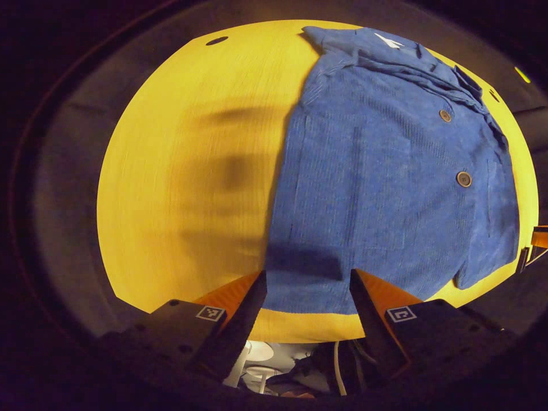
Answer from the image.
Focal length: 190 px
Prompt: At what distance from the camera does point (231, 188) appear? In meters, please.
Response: 0.170

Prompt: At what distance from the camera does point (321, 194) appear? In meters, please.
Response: 0.152

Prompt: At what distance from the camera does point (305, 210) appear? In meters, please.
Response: 0.154

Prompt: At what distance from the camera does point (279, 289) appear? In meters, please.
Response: 0.159

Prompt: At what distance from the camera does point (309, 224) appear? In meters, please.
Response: 0.153

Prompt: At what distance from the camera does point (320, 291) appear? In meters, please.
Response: 0.153

